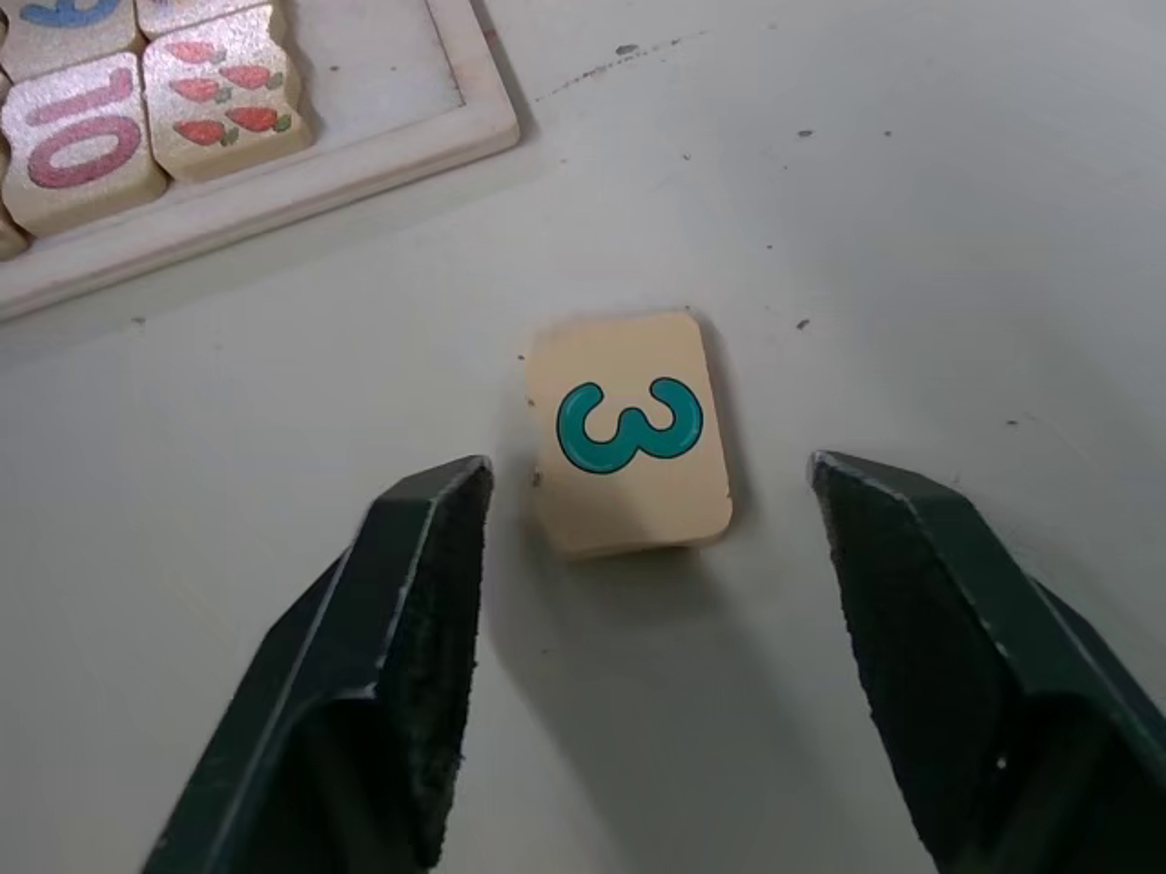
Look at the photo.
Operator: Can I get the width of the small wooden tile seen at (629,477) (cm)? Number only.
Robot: 2.6
